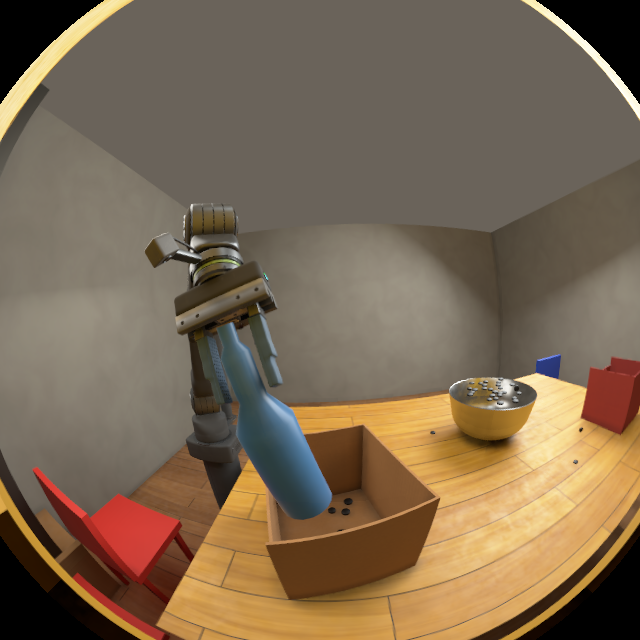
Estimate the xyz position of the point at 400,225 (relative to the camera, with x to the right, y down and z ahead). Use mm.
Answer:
(1265, -1486, 3301)

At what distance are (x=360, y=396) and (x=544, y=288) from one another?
3.242 m

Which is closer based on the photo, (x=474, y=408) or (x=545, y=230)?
(x=474, y=408)

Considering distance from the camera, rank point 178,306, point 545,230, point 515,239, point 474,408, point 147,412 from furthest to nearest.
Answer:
point 515,239 → point 545,230 → point 147,412 → point 474,408 → point 178,306

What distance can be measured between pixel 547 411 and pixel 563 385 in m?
0.559

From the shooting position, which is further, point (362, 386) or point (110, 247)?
point (362, 386)

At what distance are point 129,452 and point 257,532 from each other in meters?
1.608

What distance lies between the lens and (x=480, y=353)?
3.305 meters

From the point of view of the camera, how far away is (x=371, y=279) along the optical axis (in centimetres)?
334.1

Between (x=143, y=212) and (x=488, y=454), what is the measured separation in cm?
289.7

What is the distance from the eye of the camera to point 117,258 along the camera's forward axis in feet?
4.249

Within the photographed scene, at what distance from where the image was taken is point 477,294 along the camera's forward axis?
328.2 cm

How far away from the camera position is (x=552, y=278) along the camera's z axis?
1974 mm

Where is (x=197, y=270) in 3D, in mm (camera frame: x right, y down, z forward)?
(-139, -56, 235)

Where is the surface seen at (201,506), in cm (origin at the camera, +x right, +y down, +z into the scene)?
(-86.2, 135.7, 114.9)

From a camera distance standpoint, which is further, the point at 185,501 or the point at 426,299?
the point at 426,299

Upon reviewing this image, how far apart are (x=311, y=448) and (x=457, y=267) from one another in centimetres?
373.0

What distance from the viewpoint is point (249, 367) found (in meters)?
0.211

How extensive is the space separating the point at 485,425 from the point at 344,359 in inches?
107.51

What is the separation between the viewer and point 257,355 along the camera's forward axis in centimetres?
342.8

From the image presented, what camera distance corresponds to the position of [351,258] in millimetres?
3343

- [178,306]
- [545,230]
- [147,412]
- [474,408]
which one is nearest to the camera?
[178,306]

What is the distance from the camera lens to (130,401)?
4.468 feet
